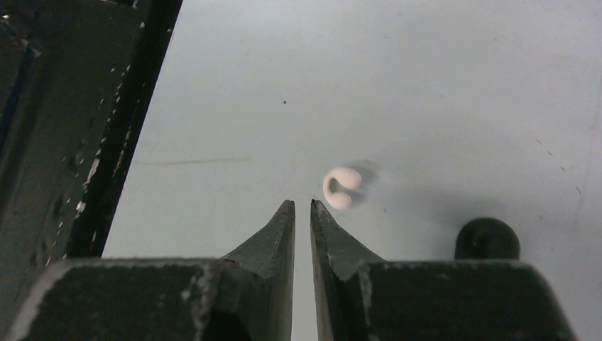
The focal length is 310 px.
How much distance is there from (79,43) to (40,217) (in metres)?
0.113

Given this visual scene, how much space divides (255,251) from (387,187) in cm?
14.4

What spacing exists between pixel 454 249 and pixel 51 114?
0.921 ft

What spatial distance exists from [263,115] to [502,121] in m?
0.171

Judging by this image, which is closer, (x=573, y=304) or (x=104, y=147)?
(x=104, y=147)

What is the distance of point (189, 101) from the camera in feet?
0.661

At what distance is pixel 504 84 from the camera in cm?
21.8

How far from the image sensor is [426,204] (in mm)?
212

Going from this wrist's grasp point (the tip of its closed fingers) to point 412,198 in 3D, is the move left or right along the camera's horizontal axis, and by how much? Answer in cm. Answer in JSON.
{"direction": "right", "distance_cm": 7.6}

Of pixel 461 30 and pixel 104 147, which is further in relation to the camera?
pixel 461 30

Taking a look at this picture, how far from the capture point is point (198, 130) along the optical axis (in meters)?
0.202

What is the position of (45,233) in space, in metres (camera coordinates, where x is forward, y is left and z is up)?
(0.190, 0.163, -0.039)

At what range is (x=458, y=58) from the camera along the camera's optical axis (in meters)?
0.216

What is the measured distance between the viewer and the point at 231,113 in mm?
203

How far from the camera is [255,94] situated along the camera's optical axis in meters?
0.205

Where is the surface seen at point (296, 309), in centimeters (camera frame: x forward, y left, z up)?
(20.3, 0.5, -9.2)

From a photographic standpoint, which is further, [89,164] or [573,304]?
[573,304]

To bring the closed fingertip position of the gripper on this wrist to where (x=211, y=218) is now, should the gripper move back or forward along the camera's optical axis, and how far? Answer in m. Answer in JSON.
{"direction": "forward", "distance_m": 0.051}

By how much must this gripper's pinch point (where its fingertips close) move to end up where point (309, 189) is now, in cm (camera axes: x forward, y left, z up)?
(5.6, -0.5, 0.5)

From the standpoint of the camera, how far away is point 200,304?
32 mm

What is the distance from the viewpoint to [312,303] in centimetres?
20.4

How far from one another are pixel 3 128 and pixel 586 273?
0.406 meters

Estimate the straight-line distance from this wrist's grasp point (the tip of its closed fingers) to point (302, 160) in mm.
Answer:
62

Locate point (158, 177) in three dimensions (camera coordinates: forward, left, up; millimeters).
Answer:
(199, 95, -4)
